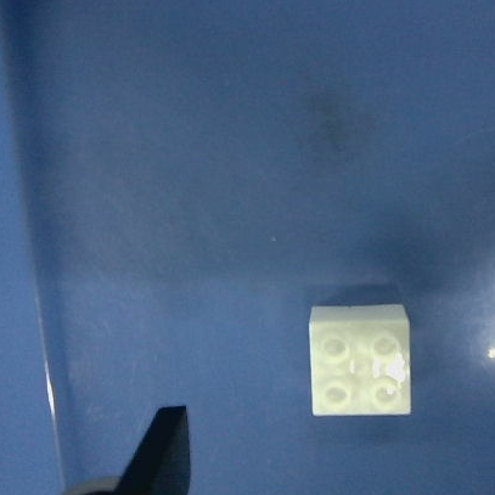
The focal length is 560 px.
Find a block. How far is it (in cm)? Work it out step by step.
Location: (359, 344)
Edge pixels: (358, 306), (361, 413)
Size in pixels = sqrt((361 - 358)^2 + (413 - 306)^2) = 107 px
Physical size ≈ 3.5 cm
Depth = focal length * physical size / size in pixels = 560 * 3.5 / 107 = 18.3 cm
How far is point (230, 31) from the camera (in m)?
0.19
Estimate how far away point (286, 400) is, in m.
0.21
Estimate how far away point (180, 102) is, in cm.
19.8
